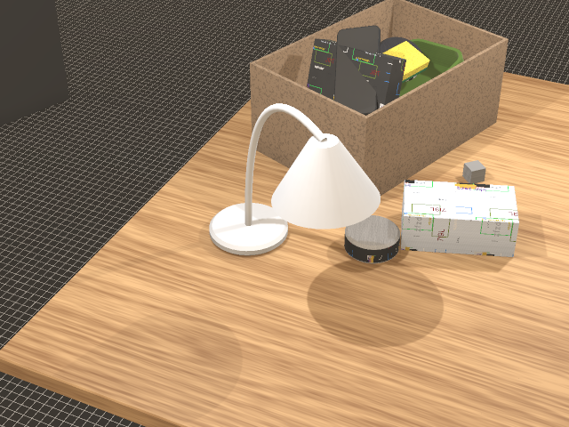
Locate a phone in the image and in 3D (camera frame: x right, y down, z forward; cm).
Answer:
(348, 74), at (10.7, -23.1, 164.0)

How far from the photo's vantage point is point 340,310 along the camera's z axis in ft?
4.652

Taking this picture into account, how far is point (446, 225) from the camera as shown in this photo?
4.891 feet

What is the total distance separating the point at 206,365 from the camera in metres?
1.330

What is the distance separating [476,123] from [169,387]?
0.795 meters

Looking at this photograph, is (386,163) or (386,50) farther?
(386,50)

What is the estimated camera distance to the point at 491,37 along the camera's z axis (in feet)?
5.749

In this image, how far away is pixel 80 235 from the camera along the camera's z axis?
9.068 ft

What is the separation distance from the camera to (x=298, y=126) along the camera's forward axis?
1646 mm

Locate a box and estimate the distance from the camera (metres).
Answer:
(459, 218), 1.483 metres

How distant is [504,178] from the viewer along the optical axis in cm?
168.6

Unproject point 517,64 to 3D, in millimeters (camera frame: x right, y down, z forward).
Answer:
(845, -539, 3572)

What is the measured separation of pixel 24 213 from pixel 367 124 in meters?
1.595

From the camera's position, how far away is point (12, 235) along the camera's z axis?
9.071 ft

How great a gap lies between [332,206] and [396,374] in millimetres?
242

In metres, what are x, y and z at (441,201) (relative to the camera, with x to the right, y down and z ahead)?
(0.241, -0.018, 1.518)

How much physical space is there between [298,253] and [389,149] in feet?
0.780

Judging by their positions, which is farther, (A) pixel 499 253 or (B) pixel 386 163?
(B) pixel 386 163

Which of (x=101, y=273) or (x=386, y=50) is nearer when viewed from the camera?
(x=101, y=273)
